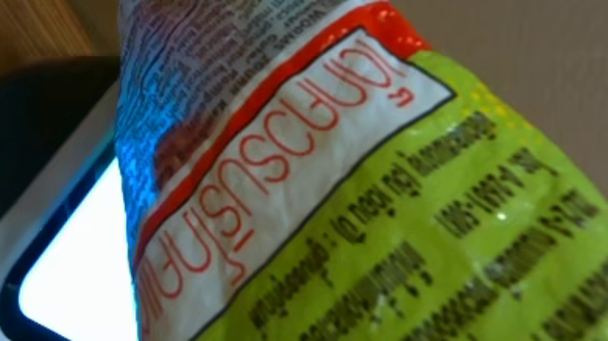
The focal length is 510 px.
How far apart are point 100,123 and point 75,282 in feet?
0.15

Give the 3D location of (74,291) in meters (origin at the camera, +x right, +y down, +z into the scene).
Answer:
(-0.066, 0.035, 0.139)

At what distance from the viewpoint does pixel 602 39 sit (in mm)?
209

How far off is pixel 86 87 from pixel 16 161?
2.8 cm

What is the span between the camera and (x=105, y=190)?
13.6cm

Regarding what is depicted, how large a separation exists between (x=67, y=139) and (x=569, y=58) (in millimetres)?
197

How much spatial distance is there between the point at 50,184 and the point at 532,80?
7.80 inches

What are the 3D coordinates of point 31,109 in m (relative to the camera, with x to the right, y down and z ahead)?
(-0.083, -0.018, 0.143)

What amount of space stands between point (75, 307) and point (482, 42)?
0.18m

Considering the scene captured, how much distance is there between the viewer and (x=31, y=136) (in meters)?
0.13

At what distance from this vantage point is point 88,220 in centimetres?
13.5

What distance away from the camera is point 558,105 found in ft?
0.78

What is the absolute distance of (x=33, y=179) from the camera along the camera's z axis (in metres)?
0.12

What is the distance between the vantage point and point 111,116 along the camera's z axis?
13.2 cm

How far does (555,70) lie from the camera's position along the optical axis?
0.22 m

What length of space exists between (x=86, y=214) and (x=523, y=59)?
0.601 feet

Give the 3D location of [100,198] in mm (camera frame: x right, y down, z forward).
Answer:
(-57, 8, 136)

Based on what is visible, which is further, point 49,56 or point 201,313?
point 49,56

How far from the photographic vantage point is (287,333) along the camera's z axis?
63 millimetres
